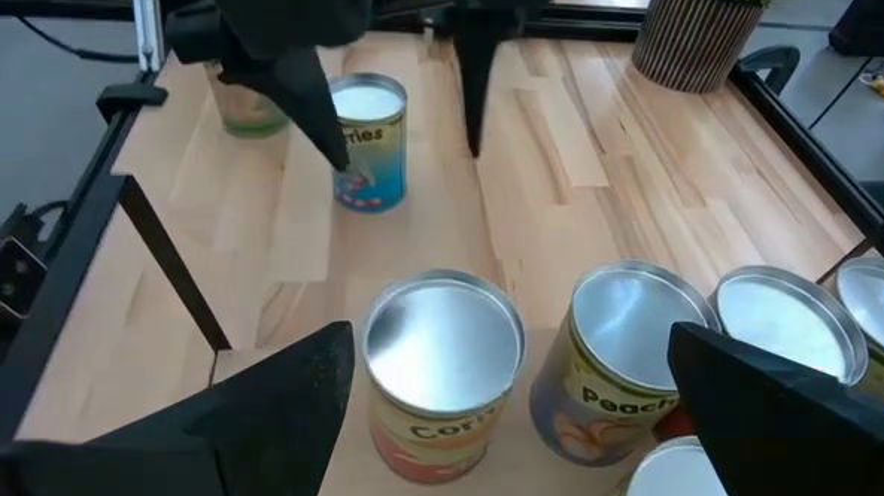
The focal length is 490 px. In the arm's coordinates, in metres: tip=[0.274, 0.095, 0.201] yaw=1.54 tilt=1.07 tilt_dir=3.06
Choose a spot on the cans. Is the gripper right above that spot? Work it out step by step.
Cans: pixel (443, 352)
Where the gripper would land: below the image
Error right in the image: about -0.015 m
Error up in the image: about 0.042 m
Image right, in the arm's axes = (cos(yaw), sin(yaw)) = (cos(1.54), sin(1.54)) = (0.031, 1.000)
Image up, in the arm's axes = (-sin(yaw), cos(yaw)) = (-1.000, 0.031)
Move = error right * image right + error up * image up = -0.015 * (0.031, 1.000) + 0.042 * (-1.000, 0.031) = (-0.042, -0.014) m
Target = tip + move = (0.274, 0.095) + (-0.042, -0.014) = (0.232, 0.081) m
Length of the move = sqrt((-0.042)^2 + (-0.014)^2) = 0.044 m
Lined up (within 0.02 m)? 0.044 >= 0.02, so no
